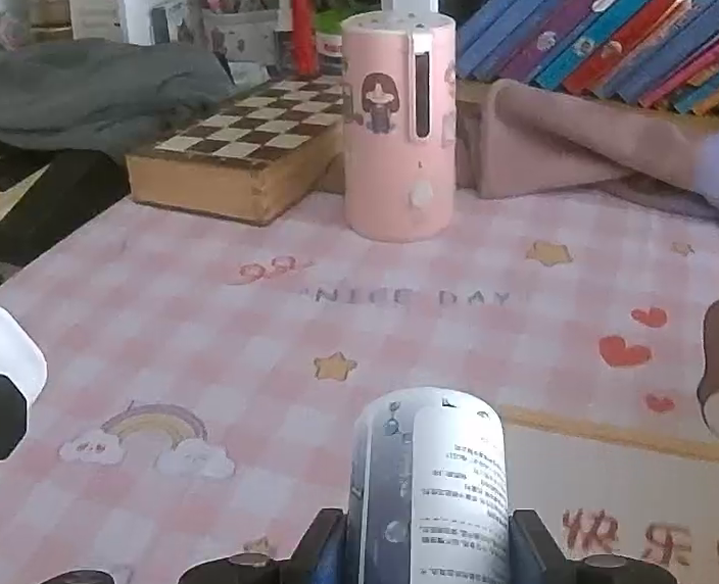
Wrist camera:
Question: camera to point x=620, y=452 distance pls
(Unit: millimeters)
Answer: 377 mm

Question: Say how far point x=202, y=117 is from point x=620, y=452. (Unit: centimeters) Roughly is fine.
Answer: 50 cm

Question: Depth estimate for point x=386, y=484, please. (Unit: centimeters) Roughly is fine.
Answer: 13 cm

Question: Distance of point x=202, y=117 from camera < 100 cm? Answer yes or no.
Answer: Yes

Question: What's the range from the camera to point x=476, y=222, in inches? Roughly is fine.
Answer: 24 in

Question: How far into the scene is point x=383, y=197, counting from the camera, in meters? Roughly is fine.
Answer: 0.56 m

